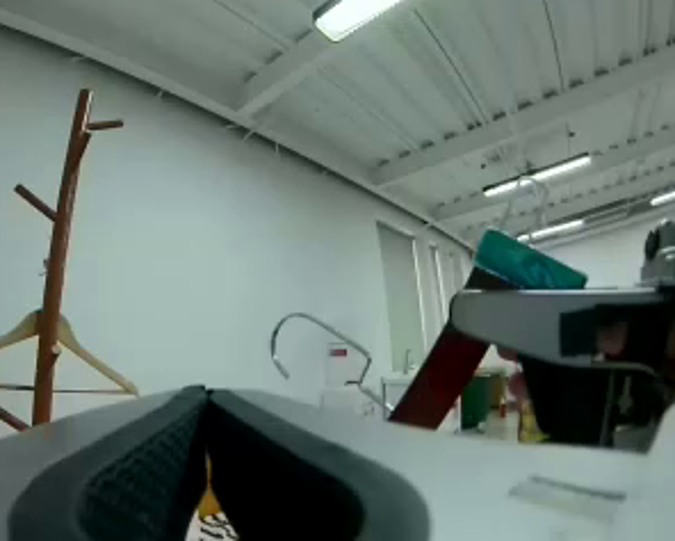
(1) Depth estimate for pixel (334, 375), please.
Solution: 2634 mm
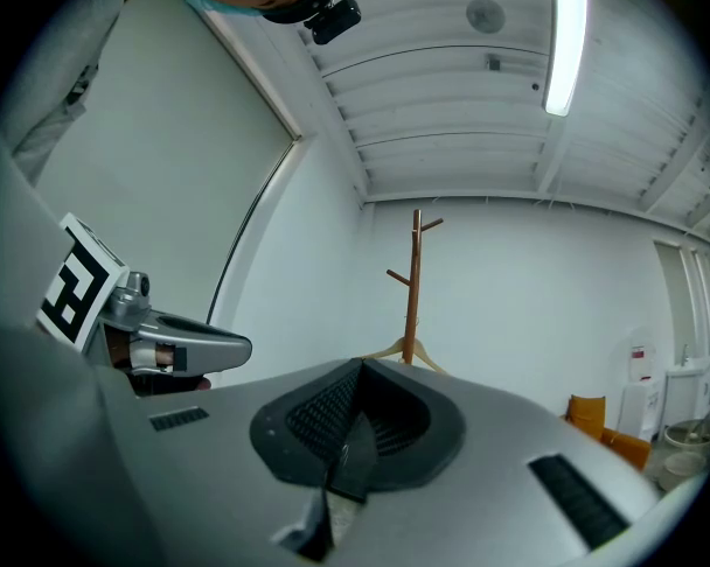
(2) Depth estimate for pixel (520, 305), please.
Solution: 1103 mm
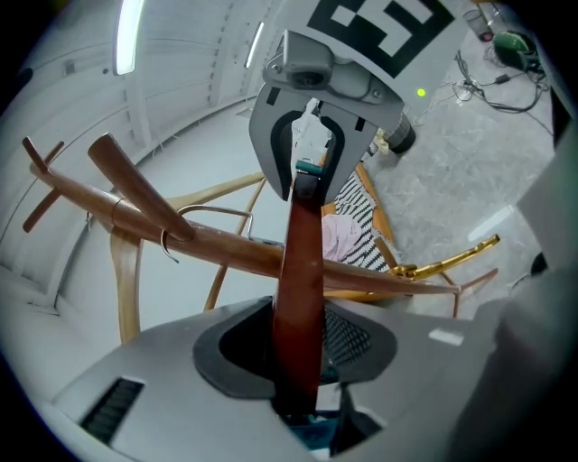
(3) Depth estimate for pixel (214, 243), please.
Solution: 109 mm
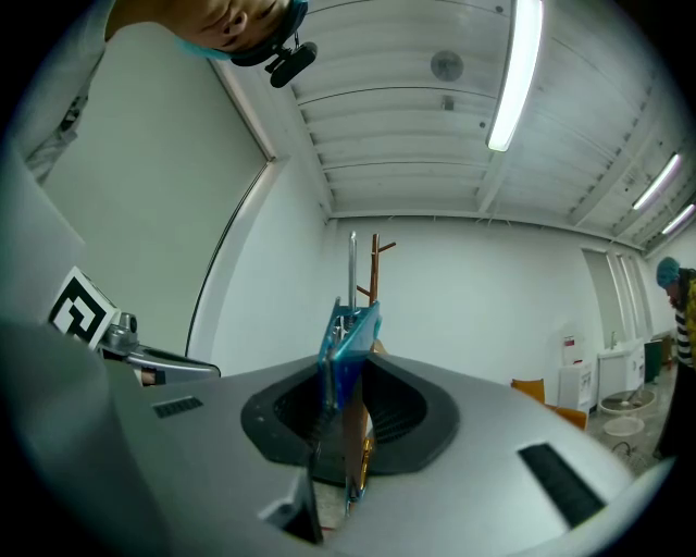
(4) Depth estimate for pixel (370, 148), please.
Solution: 1381 mm
